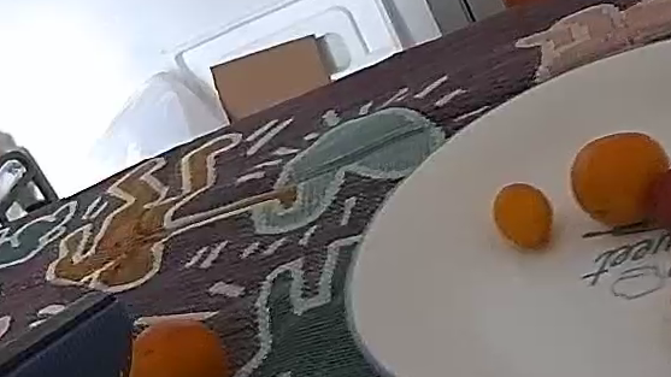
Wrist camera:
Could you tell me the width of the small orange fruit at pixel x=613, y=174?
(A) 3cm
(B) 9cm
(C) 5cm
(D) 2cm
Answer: A
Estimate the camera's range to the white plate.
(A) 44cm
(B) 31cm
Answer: B
